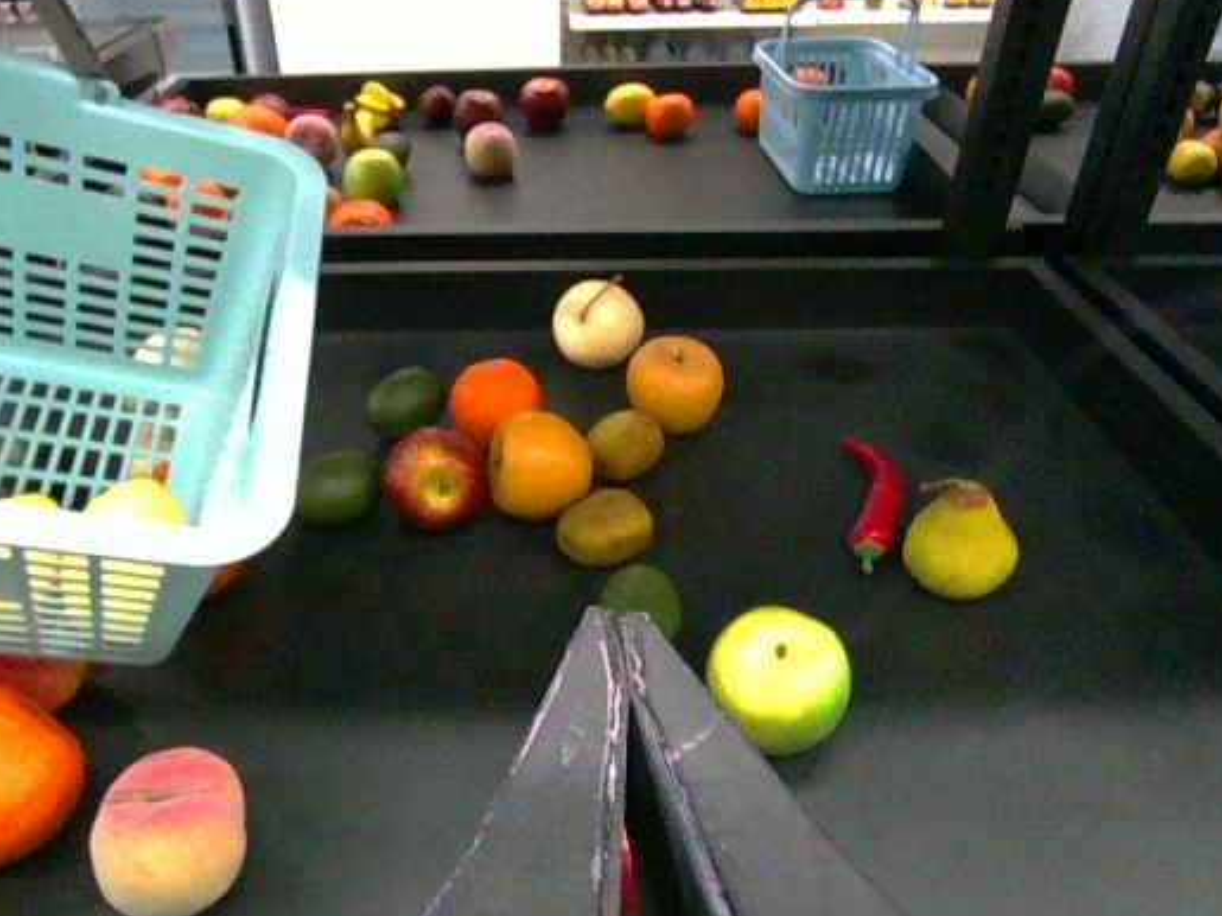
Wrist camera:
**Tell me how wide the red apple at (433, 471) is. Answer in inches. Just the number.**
3.1

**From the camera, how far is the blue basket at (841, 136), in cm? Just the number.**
127.3

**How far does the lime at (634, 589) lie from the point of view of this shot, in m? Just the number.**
0.622

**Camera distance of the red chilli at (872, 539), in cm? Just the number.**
69.1

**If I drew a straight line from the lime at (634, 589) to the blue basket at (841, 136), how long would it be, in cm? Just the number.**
89.6

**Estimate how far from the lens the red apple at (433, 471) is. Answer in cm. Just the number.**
70.8

